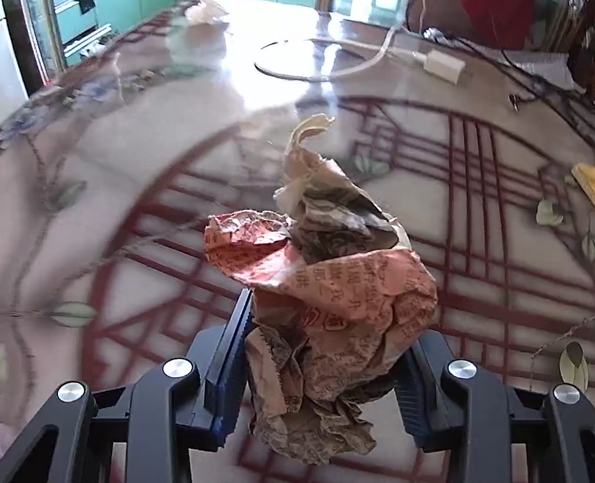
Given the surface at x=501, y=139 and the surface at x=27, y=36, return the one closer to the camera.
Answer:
The surface at x=501, y=139.
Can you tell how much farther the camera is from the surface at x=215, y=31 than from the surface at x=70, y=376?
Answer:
0.250 m.
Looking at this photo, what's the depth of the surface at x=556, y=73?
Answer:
0.491 m.
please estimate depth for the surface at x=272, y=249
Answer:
0.090 m.
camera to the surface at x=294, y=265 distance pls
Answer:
0.085 m.
